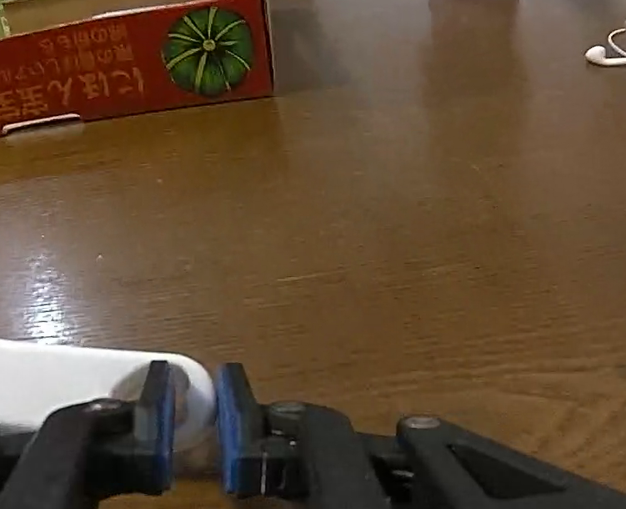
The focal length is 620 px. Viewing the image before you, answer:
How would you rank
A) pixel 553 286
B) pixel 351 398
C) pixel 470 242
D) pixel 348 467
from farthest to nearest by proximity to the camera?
pixel 470 242
pixel 553 286
pixel 351 398
pixel 348 467

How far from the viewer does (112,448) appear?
0.096 metres

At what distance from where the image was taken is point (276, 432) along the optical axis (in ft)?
0.365

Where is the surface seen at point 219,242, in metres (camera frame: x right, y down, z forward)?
(-0.041, -0.005, 0.268)

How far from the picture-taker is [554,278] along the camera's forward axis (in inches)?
9.17

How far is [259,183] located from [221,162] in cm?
3.3

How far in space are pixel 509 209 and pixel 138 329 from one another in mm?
169

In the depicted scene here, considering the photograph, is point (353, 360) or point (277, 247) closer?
point (353, 360)

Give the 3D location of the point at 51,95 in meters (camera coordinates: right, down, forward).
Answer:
(-0.172, -0.106, 0.377)

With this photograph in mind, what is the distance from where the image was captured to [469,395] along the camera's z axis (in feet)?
0.627

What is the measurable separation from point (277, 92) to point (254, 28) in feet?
0.172

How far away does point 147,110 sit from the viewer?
0.395 m

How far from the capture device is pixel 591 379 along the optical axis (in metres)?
0.190

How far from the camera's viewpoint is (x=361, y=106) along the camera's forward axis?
14.79 inches

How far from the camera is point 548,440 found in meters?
0.173

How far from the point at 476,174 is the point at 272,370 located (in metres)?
0.154

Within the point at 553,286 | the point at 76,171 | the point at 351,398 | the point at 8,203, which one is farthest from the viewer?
the point at 76,171

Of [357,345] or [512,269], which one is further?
[512,269]

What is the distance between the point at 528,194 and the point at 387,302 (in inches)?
4.04

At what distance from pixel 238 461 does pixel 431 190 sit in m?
0.211

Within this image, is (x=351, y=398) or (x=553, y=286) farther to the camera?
(x=553, y=286)

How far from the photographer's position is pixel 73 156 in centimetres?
35.4

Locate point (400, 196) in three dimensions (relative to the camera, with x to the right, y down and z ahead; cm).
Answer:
(4.1, -2.7, 28.9)
